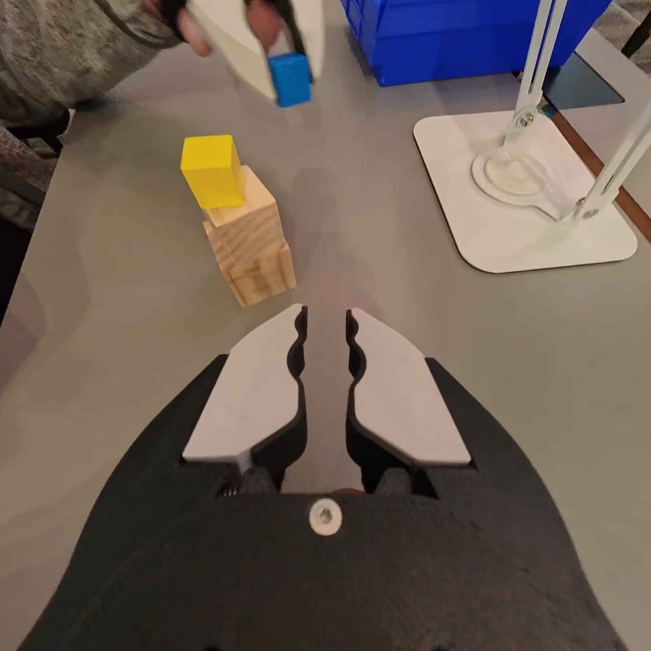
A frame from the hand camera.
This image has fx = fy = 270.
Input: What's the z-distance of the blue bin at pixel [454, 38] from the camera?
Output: About 32.7 centimeters
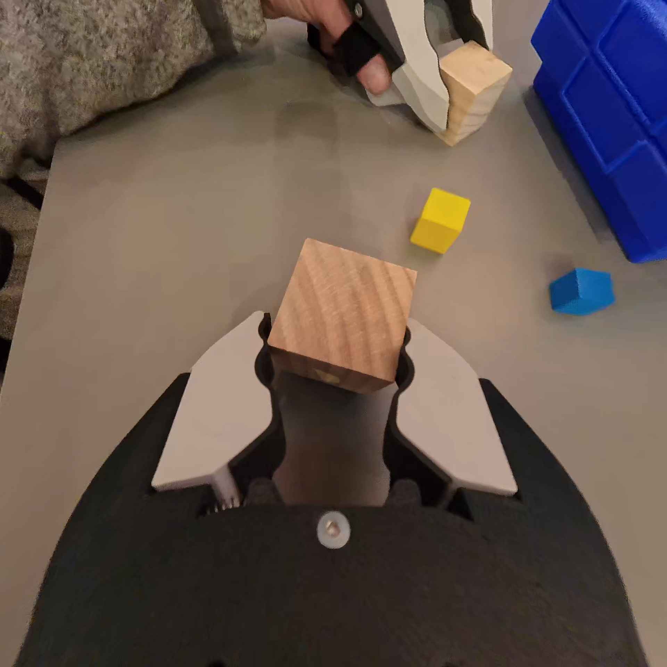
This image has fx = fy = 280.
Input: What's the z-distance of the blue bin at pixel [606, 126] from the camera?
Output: About 17.8 centimeters
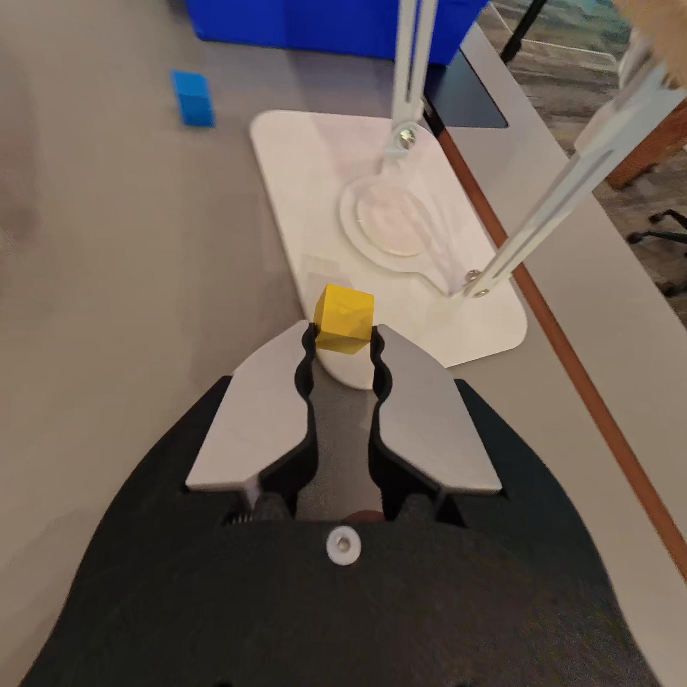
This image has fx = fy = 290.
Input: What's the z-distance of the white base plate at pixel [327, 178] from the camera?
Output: About 21.7 centimeters
